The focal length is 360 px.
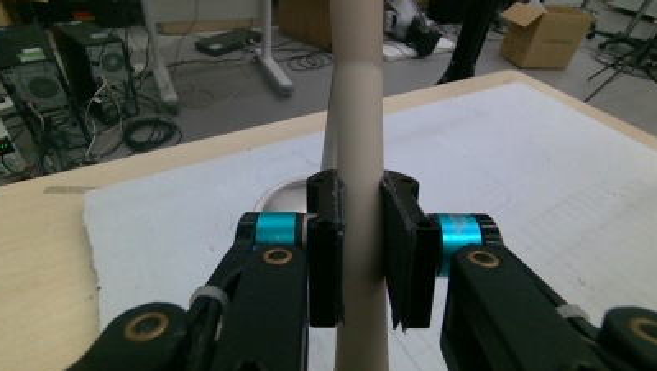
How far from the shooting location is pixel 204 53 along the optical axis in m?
2.212

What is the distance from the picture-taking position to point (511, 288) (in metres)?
0.062

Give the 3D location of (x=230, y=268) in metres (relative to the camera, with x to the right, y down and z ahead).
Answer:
(-0.020, 0.017, 0.074)

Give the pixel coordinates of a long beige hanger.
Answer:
(358, 151)

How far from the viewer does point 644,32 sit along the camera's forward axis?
10.734 feet

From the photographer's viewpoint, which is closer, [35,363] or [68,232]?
[35,363]

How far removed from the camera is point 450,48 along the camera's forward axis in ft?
8.686

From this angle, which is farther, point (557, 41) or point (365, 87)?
point (557, 41)

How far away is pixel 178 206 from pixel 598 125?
700 millimetres

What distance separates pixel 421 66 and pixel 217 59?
4.356 ft

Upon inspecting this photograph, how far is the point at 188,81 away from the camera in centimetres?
193.3

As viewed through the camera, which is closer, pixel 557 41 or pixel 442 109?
pixel 442 109

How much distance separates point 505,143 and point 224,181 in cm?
42.1

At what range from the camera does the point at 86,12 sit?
2250 millimetres

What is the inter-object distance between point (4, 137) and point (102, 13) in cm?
151.3

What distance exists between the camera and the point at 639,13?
331.7 centimetres

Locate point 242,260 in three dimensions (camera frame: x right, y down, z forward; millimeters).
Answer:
(-19, 16, 77)

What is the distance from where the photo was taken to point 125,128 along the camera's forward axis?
1548mm
